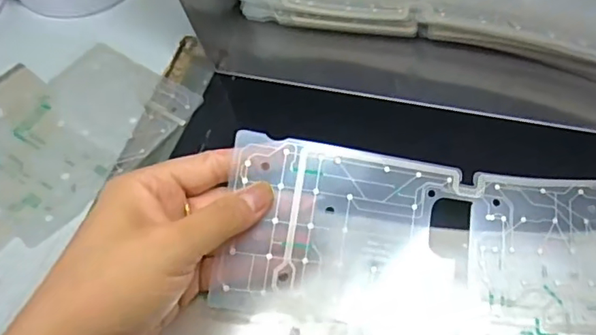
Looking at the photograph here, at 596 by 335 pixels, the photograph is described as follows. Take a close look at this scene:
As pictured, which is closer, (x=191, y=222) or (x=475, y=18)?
(x=191, y=222)

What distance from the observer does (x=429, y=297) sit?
0.273 meters

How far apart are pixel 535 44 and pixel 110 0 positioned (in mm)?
316

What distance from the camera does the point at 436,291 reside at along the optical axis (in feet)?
0.898

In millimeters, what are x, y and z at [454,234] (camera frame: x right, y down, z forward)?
(87, 37, 285)

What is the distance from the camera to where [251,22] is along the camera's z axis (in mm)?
407

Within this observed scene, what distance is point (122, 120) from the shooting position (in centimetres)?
38.9

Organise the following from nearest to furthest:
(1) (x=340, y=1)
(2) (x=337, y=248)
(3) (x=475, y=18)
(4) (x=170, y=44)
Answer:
(2) (x=337, y=248), (3) (x=475, y=18), (1) (x=340, y=1), (4) (x=170, y=44)

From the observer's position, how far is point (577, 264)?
0.882ft

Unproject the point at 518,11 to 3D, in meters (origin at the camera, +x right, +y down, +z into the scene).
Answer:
(0.145, -0.103, 0.337)

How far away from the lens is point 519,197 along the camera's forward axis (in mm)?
289

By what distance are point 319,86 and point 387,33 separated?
0.061 meters

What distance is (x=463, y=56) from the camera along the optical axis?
1.225ft

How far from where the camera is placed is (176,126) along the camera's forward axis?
37.6cm

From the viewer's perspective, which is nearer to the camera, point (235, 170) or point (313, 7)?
point (235, 170)

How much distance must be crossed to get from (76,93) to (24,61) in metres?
0.051

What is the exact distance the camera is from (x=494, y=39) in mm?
345

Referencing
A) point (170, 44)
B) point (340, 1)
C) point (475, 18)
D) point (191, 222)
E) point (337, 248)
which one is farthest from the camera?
point (170, 44)

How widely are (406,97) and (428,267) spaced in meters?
0.130

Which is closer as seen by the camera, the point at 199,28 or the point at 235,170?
the point at 235,170

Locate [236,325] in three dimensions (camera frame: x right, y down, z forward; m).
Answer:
(-0.030, 0.083, 0.292)

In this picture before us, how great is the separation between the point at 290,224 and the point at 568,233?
153 mm
